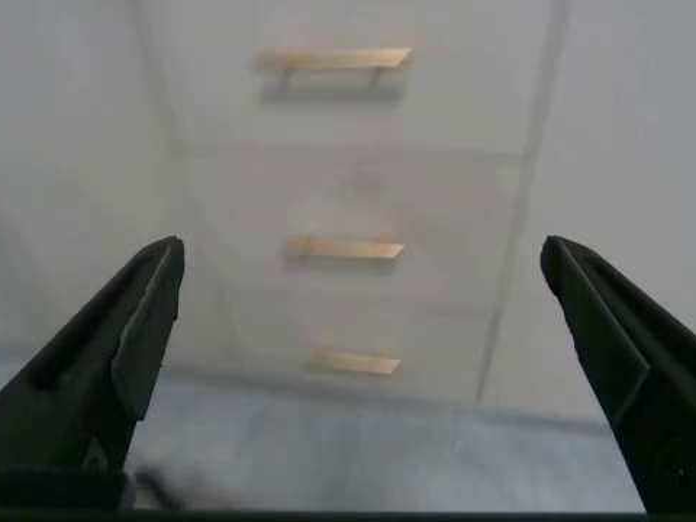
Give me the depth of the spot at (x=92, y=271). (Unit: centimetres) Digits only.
71.7
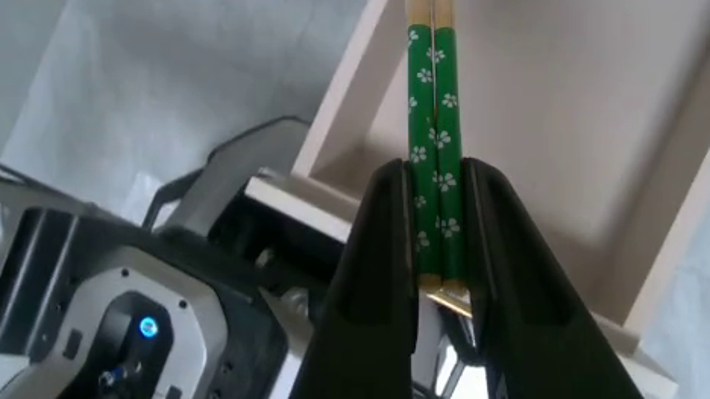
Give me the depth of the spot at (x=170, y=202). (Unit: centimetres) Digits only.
84.3
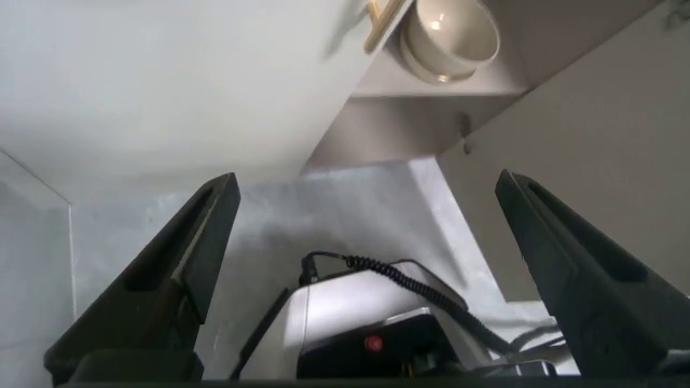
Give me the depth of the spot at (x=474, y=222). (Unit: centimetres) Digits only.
83.9
